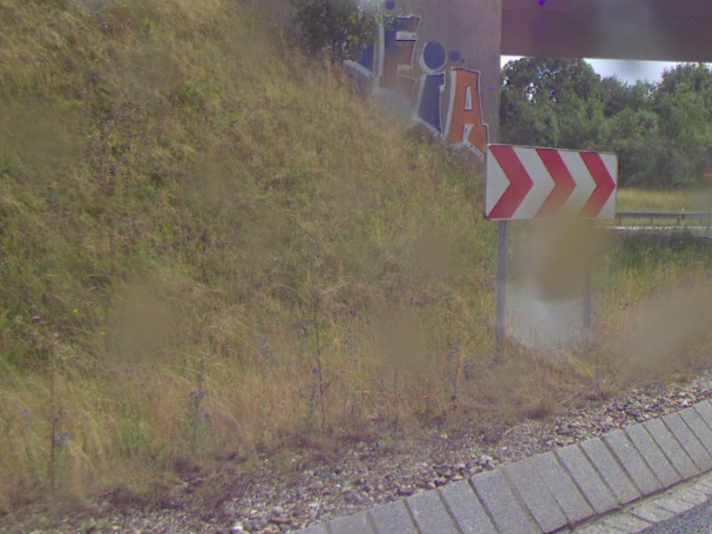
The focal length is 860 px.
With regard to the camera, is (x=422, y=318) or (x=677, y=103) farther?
(x=677, y=103)

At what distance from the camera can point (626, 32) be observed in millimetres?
21639

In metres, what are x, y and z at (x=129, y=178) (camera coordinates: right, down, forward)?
(-2.15, -0.83, 8.39)

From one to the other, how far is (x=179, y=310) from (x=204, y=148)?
2.89m

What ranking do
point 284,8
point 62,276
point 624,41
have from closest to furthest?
point 62,276
point 284,8
point 624,41

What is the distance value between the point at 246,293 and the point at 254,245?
2.69 ft

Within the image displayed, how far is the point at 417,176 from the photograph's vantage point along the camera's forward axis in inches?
450

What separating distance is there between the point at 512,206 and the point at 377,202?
4.07 meters

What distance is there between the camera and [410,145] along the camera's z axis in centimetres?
1239

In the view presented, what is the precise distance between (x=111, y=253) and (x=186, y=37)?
4.74 meters

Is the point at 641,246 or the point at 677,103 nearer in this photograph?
the point at 641,246

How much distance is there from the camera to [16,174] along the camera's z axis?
7.89 metres

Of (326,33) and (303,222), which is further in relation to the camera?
(326,33)

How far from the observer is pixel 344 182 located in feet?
33.0

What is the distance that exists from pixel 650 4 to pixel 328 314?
13.7 metres

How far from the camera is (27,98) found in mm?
8930

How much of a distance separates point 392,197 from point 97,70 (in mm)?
3547

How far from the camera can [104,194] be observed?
26.7ft

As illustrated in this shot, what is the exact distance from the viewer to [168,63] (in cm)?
1037

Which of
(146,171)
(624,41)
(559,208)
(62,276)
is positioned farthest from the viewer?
(624,41)

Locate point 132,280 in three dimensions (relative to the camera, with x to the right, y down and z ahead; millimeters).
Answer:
(-1757, 92, 7046)

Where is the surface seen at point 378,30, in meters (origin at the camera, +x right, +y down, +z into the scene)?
(0.44, -4.35, 16.10)

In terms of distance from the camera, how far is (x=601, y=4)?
17881mm
